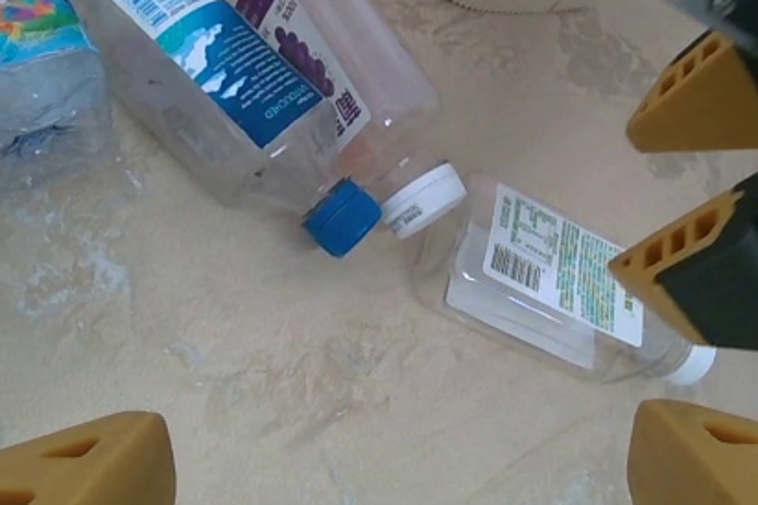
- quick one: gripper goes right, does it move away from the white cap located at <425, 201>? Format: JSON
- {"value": false}
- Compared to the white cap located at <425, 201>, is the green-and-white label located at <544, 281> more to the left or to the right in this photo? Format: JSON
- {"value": "right"}
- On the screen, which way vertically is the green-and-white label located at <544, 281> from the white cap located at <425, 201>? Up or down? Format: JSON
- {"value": "down"}
